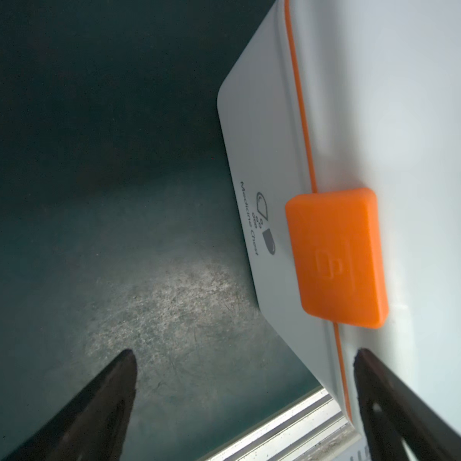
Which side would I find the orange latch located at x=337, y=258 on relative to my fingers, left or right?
Right.

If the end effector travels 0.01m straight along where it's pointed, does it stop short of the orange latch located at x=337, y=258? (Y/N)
Y.

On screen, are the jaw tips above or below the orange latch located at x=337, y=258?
Below.

